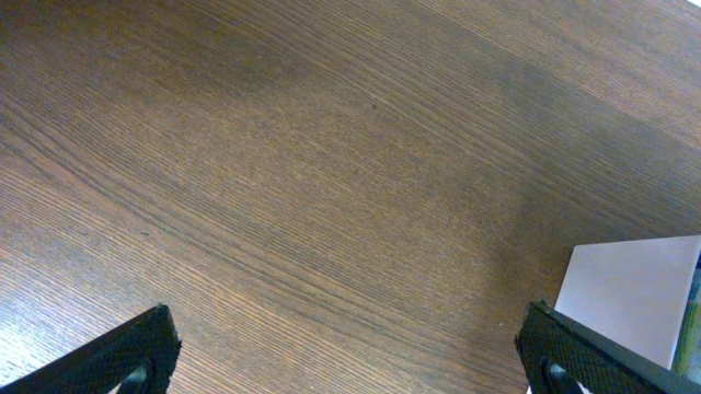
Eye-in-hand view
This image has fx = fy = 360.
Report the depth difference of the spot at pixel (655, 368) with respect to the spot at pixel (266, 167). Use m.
around -0.206 metres
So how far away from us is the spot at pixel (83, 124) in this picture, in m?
around 0.260 metres
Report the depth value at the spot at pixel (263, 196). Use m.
around 0.263 metres
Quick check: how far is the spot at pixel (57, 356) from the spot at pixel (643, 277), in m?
around 0.366 metres
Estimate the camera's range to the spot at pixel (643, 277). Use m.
around 0.207 metres
